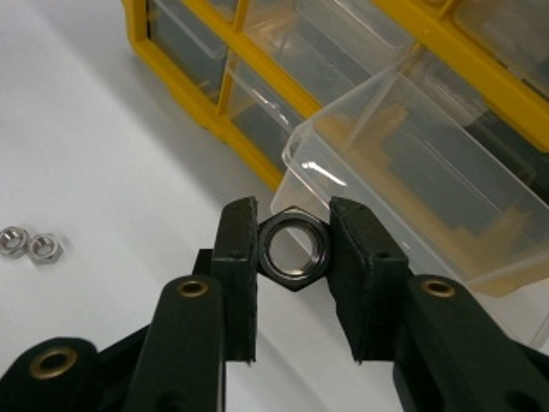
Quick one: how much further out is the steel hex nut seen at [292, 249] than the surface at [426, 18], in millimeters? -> 165 mm
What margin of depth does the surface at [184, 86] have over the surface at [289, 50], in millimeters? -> 109 mm
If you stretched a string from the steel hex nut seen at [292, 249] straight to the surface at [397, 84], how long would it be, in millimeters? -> 181 mm
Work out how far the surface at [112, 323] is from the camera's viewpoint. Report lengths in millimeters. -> 276 mm
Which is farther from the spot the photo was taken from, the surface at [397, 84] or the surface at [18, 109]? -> The surface at [18, 109]
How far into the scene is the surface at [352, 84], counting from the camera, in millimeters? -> 236 mm
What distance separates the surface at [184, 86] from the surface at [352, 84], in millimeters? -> 195 mm
